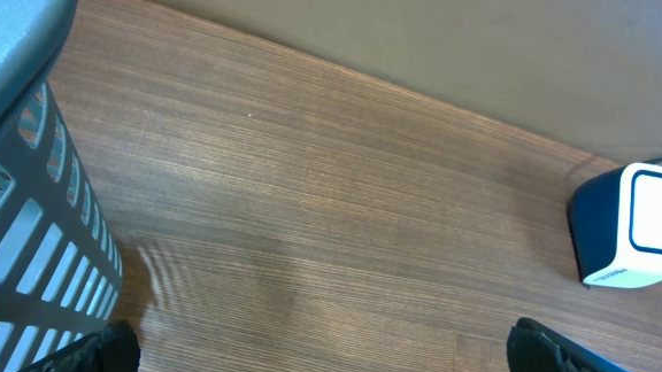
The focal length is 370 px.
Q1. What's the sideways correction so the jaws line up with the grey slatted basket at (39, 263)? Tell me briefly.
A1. Something like 110 mm left.

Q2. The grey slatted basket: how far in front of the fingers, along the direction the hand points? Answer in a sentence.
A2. I'd say 48 mm.

